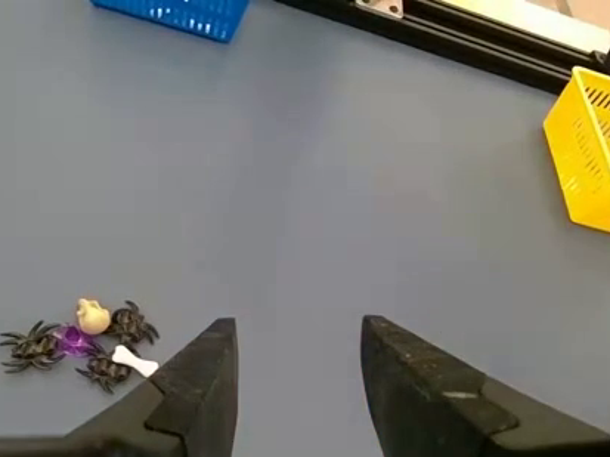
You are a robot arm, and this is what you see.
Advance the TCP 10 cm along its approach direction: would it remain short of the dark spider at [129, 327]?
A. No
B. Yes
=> B. Yes
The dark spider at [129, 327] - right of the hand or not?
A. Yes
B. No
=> B. No
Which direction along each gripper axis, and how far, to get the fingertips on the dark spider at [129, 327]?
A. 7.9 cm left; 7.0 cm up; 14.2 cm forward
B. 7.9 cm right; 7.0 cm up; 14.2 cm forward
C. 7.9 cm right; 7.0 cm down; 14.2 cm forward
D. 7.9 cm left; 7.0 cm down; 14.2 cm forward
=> D. 7.9 cm left; 7.0 cm down; 14.2 cm forward
